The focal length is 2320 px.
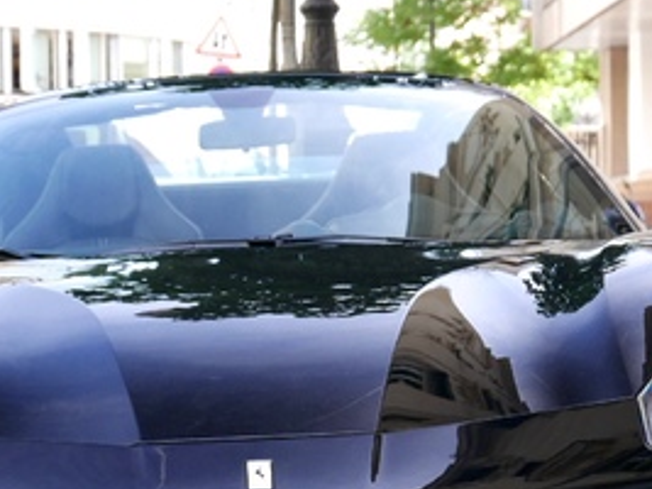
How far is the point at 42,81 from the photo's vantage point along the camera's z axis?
60504 mm

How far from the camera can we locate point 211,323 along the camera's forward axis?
431cm

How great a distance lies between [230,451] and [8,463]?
1.25 feet

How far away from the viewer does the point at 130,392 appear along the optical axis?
407 centimetres

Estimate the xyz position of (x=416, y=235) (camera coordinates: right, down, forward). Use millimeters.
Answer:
(200, -19, 5169)

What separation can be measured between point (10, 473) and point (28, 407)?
172 mm

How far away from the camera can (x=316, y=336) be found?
4.24 meters

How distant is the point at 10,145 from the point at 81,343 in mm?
1517

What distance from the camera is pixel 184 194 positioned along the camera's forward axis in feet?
17.8

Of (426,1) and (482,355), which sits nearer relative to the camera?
(482,355)

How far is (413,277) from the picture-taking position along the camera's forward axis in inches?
182

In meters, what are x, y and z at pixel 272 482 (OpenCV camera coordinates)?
(-0.09, 0.40, 3.86)

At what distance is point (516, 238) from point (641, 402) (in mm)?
1108

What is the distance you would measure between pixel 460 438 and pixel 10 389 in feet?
2.64

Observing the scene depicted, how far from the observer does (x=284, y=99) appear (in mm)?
5786

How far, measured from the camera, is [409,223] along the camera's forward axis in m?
5.23

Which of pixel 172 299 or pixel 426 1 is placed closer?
pixel 172 299

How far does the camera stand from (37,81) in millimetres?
60466

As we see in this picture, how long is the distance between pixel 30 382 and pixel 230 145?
1.57 meters

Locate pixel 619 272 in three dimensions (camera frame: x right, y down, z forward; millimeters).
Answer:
(574, 56, 4575)
